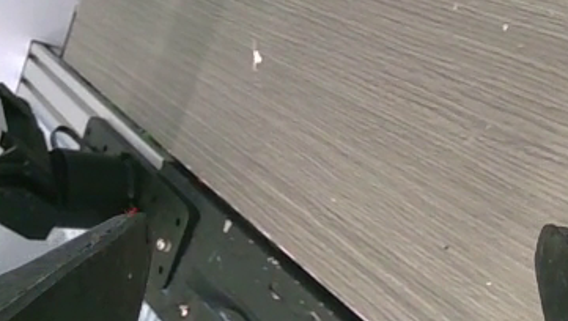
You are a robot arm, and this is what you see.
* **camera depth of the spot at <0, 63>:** 797mm.
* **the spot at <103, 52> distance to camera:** 667mm.
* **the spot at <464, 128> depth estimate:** 337mm.
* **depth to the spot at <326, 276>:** 399mm.
